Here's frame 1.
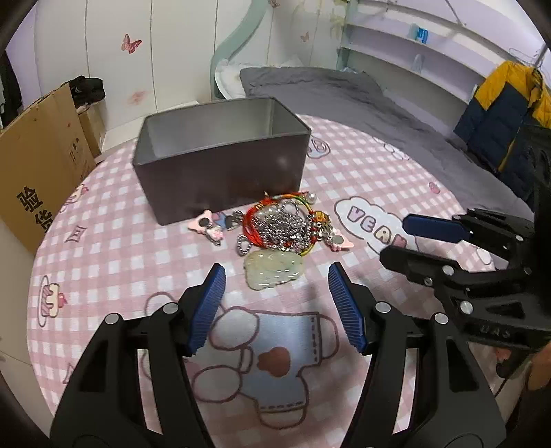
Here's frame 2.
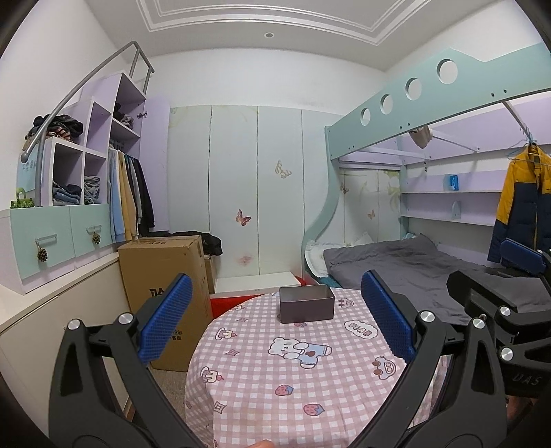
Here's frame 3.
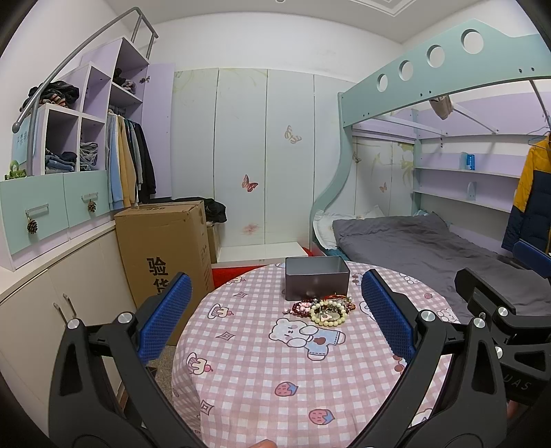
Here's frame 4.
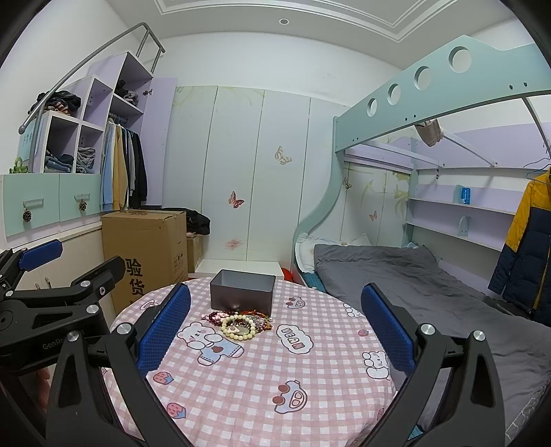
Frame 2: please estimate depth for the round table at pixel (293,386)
0.277 metres
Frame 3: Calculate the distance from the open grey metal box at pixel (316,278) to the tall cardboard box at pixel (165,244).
0.761 metres
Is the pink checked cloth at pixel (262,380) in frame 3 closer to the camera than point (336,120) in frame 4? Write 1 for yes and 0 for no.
1
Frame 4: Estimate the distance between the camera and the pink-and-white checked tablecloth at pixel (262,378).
0.265 metres
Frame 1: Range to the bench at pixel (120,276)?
0.131 metres
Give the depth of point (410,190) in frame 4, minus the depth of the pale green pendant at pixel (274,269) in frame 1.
1.644 metres
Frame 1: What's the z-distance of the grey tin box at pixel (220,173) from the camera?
0.157 metres
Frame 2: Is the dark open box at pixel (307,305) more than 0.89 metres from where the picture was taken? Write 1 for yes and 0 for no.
0
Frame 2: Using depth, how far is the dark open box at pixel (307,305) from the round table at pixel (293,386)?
0.236 metres
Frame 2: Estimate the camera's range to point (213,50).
1.585 metres
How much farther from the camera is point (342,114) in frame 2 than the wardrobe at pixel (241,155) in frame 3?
0.309 metres
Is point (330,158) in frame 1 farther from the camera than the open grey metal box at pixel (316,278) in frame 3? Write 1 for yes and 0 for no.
0
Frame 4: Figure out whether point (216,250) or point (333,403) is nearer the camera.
point (333,403)
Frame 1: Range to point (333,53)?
1.418 metres
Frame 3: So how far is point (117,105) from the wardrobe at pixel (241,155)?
1.099 metres
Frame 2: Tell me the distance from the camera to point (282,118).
1.746 metres
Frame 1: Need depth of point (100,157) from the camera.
0.757 metres
